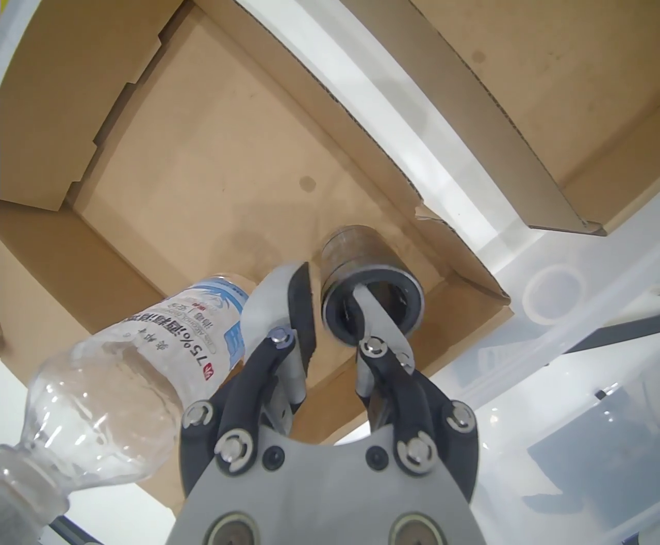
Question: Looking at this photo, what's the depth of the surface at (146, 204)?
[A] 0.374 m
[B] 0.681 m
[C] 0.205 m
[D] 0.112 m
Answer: C

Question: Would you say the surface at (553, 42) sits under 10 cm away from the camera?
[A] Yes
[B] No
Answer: B

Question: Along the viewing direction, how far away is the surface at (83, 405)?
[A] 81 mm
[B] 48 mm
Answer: A

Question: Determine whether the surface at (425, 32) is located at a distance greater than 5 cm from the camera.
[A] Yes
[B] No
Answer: A

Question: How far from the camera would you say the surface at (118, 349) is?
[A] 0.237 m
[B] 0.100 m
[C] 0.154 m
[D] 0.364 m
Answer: B

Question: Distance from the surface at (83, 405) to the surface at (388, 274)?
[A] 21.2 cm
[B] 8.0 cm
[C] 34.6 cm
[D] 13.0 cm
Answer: D

